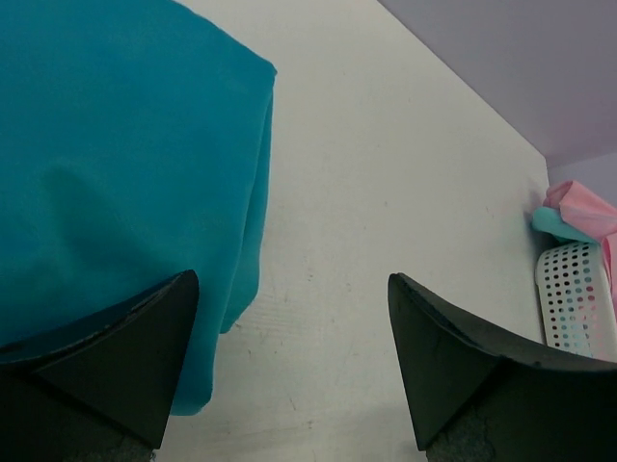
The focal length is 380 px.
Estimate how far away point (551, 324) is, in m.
0.507
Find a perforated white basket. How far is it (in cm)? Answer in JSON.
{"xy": [571, 273], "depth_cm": 49.2}
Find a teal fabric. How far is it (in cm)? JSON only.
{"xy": [136, 110], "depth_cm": 16.4}
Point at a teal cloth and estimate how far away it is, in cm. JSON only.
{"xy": [547, 220], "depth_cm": 52.8}
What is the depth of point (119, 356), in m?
0.087
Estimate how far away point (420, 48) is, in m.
0.423
